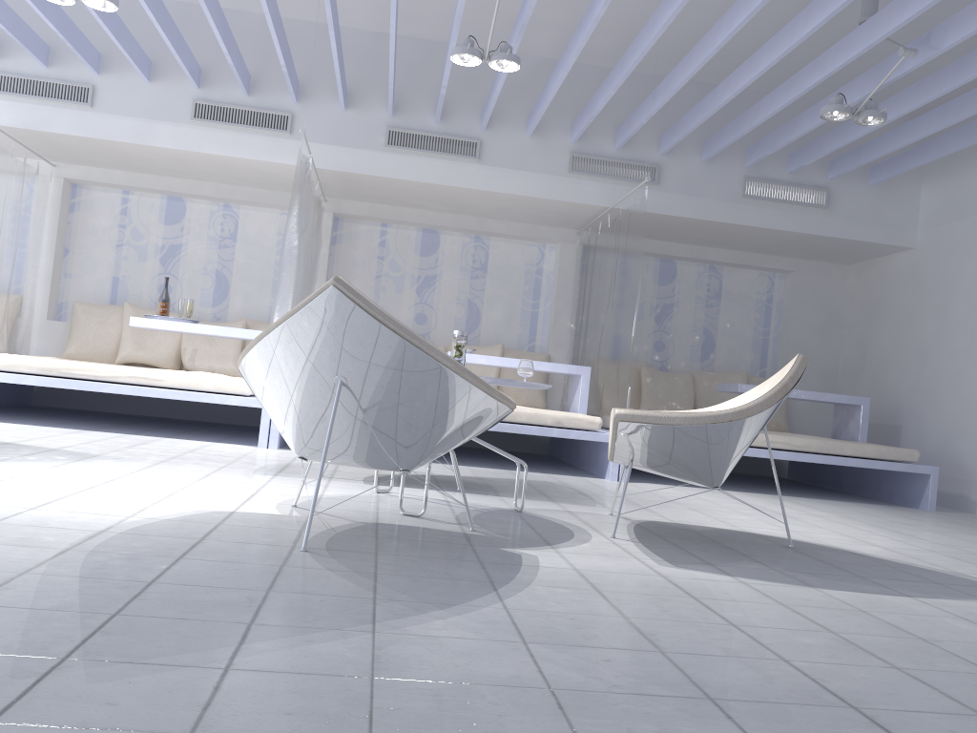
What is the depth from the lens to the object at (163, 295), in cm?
609.5
